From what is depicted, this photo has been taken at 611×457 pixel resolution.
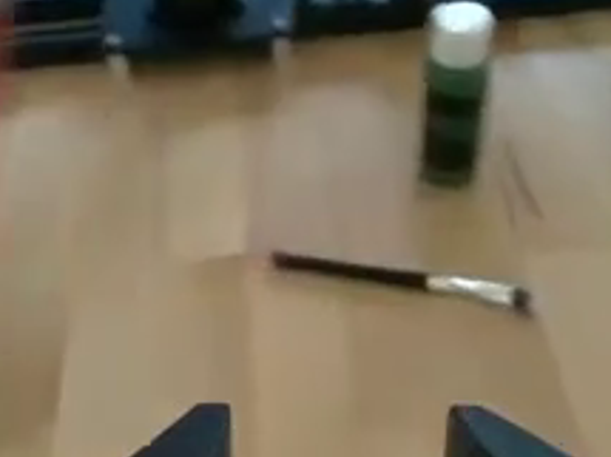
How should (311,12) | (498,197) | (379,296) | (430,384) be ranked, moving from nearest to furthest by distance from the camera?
(430,384)
(379,296)
(498,197)
(311,12)

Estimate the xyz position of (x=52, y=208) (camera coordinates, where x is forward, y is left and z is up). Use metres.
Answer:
(0.519, 0.145, 0.011)

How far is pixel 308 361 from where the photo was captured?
1.435 ft

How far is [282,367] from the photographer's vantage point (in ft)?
1.43

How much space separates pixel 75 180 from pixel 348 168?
0.16 metres

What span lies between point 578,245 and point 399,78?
0.17 meters

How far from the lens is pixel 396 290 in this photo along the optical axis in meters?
0.47

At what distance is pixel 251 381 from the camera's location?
431 mm

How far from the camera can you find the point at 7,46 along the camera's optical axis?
612mm

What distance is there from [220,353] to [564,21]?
341 mm

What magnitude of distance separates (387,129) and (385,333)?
154mm

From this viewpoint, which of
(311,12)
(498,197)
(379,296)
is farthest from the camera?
(311,12)

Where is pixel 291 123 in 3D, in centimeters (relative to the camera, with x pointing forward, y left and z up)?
(56.3, 1.0, 6.3)

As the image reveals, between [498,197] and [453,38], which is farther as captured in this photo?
[498,197]

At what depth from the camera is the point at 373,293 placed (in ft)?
1.53

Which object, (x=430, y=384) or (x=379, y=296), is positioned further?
(x=379, y=296)

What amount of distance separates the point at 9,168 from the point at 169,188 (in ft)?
0.34

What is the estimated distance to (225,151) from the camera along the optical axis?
54.8 cm

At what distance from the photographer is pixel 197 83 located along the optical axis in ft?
1.95

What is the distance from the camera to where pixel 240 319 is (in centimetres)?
45.8

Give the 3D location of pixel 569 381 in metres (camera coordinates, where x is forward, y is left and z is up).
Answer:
(0.424, -0.120, -0.071)

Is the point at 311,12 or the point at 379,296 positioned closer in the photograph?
the point at 379,296

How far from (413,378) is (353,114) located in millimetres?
197
